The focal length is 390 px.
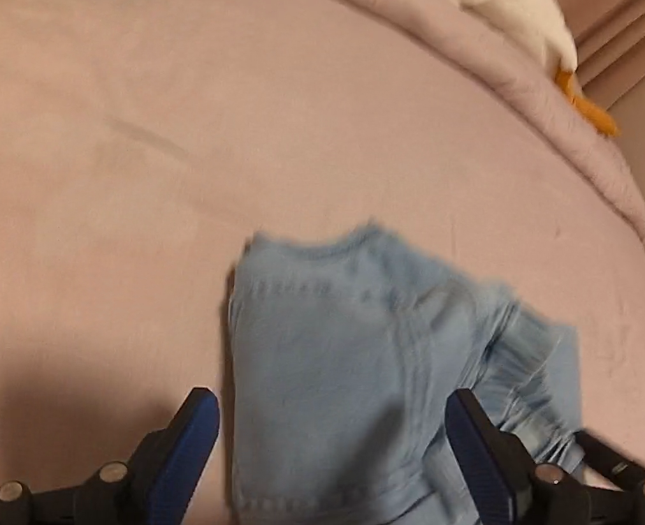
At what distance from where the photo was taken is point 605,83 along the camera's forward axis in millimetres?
1409

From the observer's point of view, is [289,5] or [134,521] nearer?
[134,521]

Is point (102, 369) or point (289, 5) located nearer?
point (102, 369)

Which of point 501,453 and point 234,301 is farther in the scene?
point 234,301

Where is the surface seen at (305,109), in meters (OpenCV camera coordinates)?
(-0.014, -0.118, 0.288)

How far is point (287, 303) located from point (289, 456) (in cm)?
6.8

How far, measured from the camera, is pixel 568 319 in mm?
349

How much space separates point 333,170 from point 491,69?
17.53 inches

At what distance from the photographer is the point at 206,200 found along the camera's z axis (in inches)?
8.02

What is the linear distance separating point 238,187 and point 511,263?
25.2cm

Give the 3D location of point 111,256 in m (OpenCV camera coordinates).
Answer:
(-0.097, -0.004, 0.163)

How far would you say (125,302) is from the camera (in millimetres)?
158

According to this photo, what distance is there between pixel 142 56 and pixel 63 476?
25.9cm

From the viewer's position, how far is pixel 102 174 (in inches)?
7.00

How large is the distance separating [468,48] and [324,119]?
0.38 metres

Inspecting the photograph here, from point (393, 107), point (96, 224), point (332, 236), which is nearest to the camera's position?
point (96, 224)

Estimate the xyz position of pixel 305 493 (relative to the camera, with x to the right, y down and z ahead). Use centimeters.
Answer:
(-0.8, 9.5, 14.3)

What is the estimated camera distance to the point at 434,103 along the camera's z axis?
1.378 ft

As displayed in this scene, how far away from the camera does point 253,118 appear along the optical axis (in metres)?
0.25

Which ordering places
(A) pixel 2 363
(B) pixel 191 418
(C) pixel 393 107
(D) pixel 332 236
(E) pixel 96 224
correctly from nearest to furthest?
(B) pixel 191 418 < (A) pixel 2 363 < (E) pixel 96 224 < (D) pixel 332 236 < (C) pixel 393 107

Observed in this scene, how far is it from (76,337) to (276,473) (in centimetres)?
10.1

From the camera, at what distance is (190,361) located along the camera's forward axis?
0.16m

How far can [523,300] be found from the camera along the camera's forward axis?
0.31 meters
